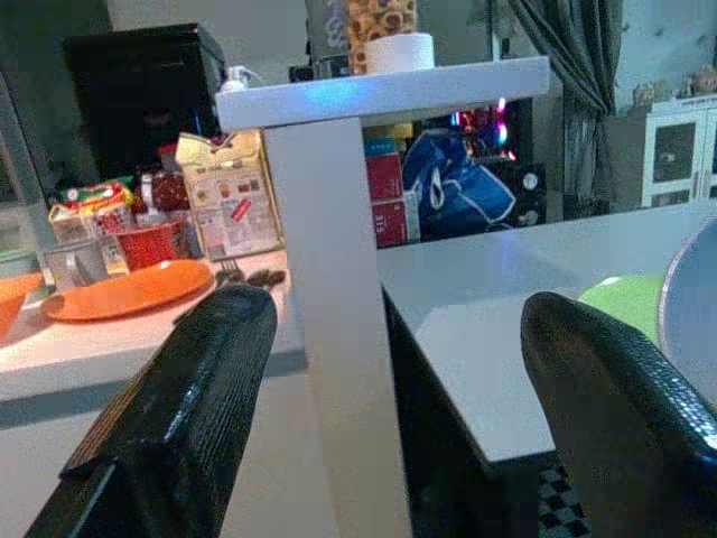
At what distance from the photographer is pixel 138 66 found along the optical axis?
0.898m

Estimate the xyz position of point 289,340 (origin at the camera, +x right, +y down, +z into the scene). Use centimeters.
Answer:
(-7.4, 7.2, 46.1)

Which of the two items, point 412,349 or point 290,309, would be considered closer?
point 290,309

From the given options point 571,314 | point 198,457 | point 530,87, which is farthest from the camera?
point 530,87

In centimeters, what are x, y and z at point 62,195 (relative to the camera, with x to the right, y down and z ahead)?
(-60.4, -14.9, 90.6)

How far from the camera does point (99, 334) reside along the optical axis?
514 mm

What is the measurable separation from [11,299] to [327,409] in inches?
15.74

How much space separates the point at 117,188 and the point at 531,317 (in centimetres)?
93.7

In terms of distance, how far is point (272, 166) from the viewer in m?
0.412

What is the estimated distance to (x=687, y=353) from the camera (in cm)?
21.2

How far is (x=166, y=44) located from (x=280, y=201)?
2.240 ft

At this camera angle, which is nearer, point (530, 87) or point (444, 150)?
point (530, 87)

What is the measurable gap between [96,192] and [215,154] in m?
0.320

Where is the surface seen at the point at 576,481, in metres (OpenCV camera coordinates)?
(0.037, 0.037, 0.078)

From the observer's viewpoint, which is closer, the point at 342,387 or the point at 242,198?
the point at 342,387

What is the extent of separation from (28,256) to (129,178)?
0.897 ft

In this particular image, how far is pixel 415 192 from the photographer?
1.066 meters

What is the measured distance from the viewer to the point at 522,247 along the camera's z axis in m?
0.891

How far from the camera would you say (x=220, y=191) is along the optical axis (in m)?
0.754

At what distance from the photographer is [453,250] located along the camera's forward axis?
926mm

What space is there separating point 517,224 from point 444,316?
0.662 m

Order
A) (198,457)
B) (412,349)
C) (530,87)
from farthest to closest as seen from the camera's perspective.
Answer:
(412,349) → (530,87) → (198,457)

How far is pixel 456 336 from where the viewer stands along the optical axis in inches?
21.98
